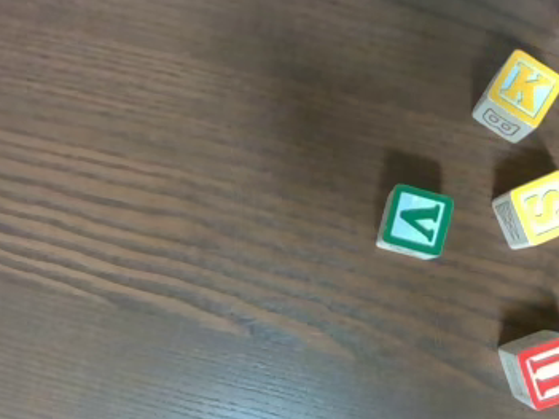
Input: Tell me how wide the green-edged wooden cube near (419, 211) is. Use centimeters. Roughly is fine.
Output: 3 cm.
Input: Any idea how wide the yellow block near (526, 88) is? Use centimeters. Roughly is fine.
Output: 3 cm.
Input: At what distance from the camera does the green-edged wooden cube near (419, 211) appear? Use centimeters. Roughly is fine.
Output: 26 cm.
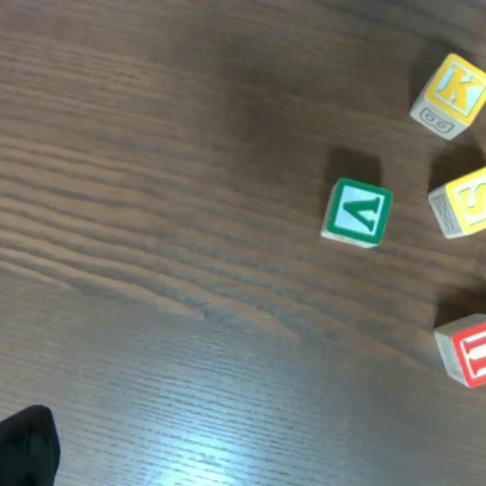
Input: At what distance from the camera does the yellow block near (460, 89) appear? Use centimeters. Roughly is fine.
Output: 26 cm.
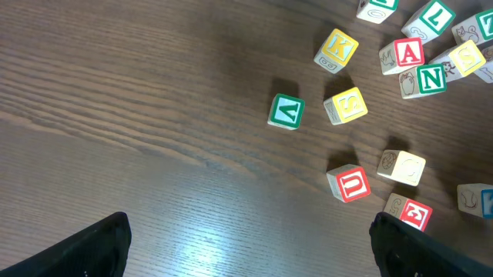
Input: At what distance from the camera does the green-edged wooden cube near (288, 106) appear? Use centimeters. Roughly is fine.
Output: 26 cm.
